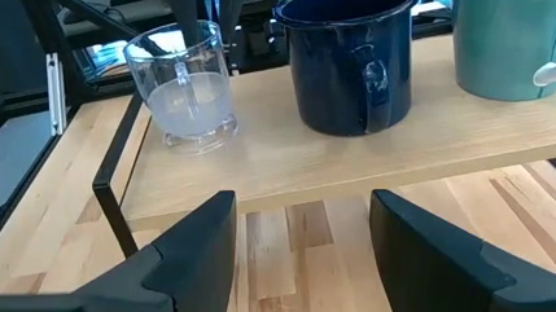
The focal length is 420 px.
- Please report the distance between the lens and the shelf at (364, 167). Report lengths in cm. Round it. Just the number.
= 28
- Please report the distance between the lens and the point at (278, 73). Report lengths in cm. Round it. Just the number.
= 43
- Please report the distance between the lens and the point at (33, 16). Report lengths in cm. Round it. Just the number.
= 70
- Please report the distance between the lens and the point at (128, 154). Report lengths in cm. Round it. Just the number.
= 33
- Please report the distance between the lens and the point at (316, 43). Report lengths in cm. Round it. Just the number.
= 27
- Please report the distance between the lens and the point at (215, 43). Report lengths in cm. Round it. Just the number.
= 31
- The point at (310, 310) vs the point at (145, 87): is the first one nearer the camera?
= no
